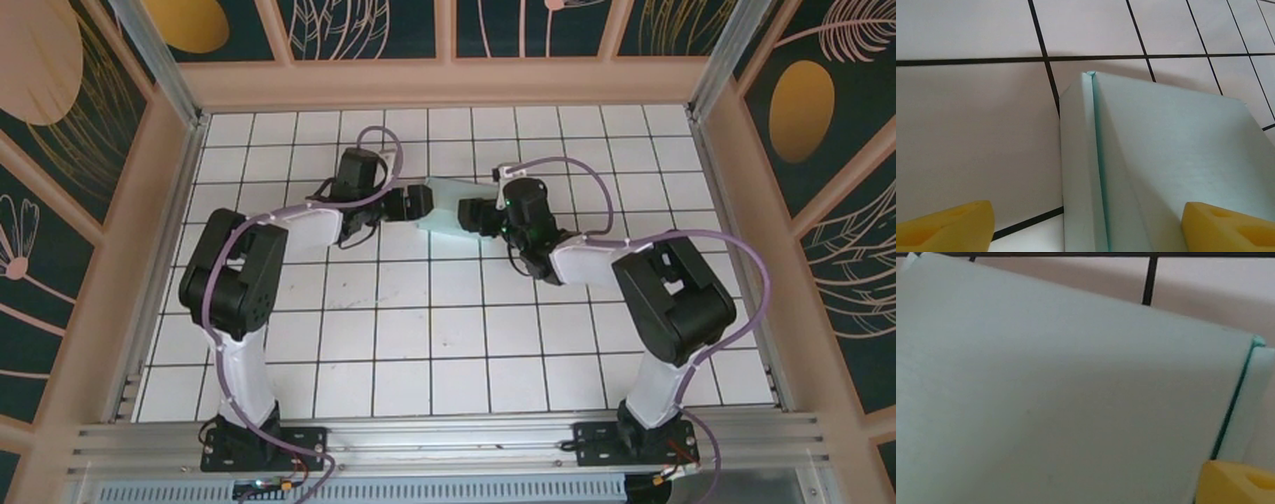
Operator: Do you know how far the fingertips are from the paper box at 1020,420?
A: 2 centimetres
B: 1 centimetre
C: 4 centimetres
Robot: C
